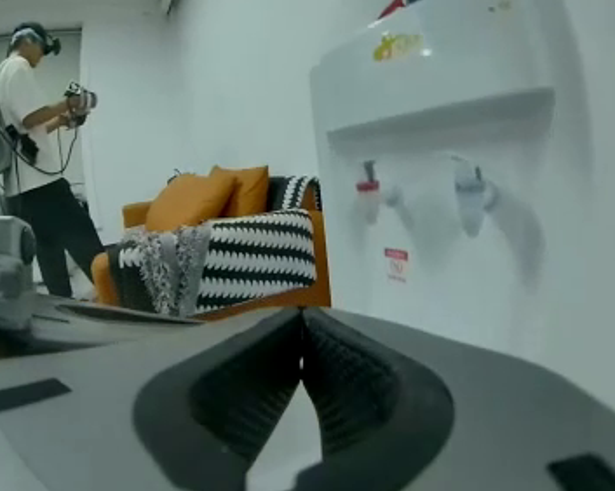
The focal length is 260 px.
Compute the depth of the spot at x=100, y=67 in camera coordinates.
1893 millimeters
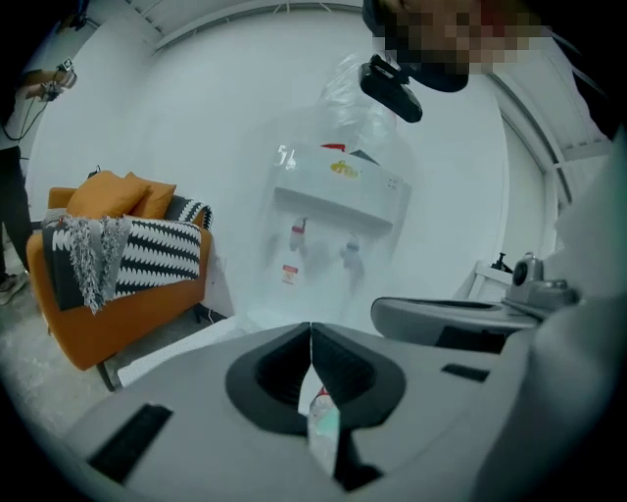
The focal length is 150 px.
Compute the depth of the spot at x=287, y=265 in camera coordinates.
329 millimeters
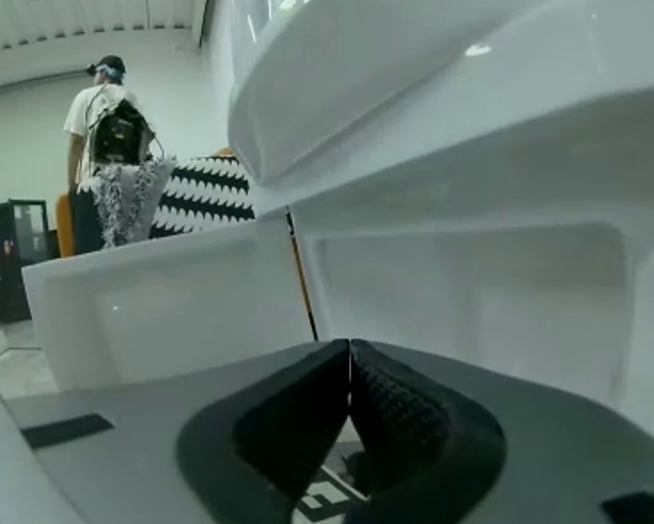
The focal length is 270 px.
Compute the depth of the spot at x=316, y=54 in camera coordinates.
65 millimeters
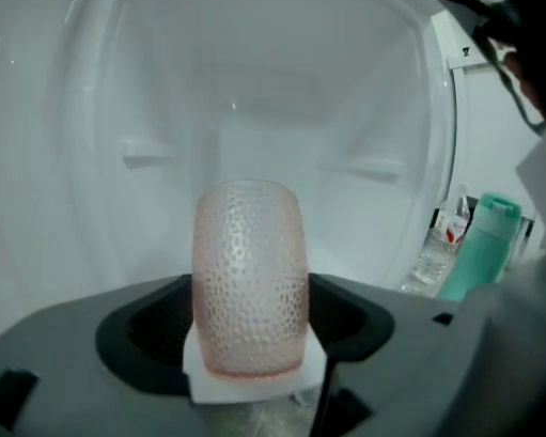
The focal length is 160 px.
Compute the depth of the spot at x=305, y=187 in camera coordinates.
258 millimeters
